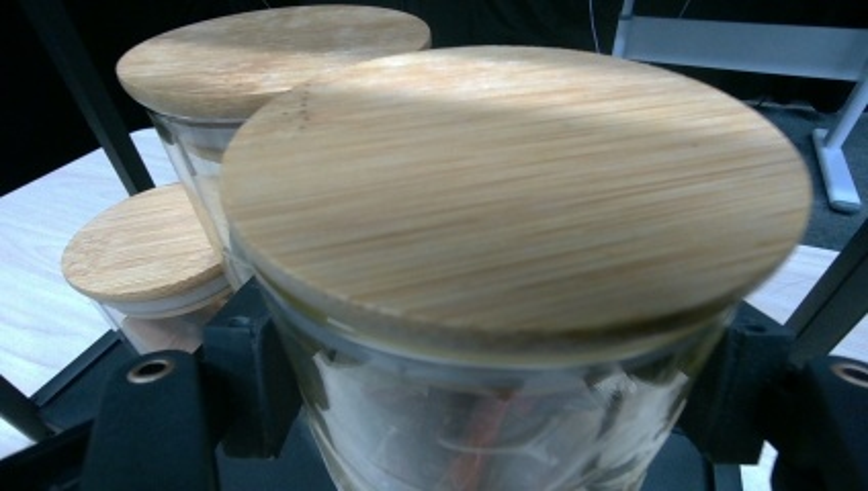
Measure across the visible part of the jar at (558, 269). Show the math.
True size ≈ 5.3 cm
Edge pixels: (256, 269), (772, 269)
Size in the image = 772 - 256 = 516 px
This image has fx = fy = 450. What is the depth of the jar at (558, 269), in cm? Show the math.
Depth = focal length · true size / size in the image = 450 · 5.3 / 516 = 4.6 cm
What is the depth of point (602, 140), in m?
0.062
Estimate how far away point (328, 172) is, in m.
0.057
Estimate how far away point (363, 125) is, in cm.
6.5
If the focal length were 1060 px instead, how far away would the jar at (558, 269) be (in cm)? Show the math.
Depth = focal length · true size / size in the image = 1060 · 5.3 / 516 = 10.9 cm
